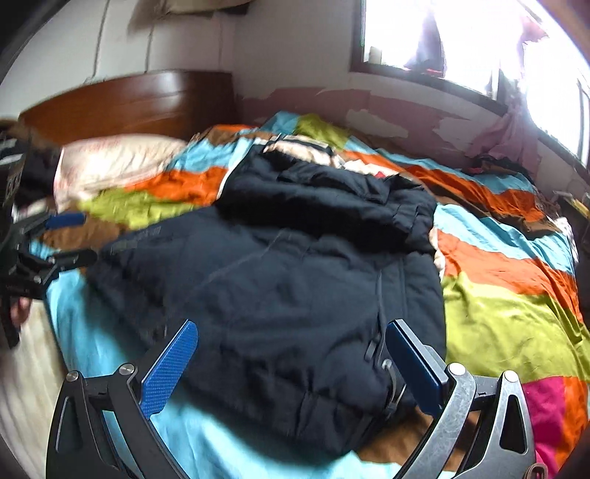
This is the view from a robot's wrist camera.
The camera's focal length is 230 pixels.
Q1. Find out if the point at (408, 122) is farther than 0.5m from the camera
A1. yes

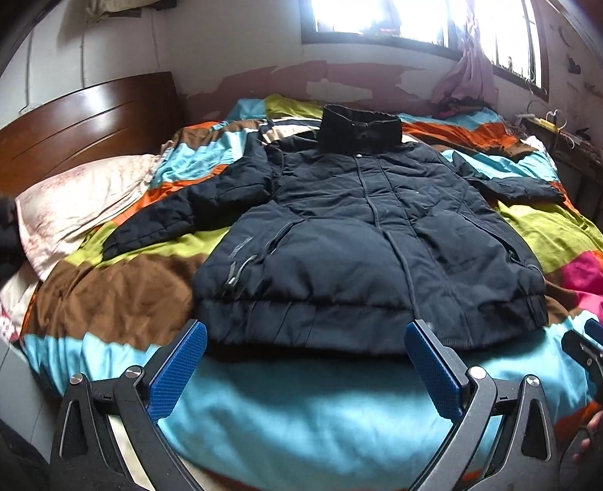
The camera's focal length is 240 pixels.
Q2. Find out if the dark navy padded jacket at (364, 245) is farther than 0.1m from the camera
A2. yes

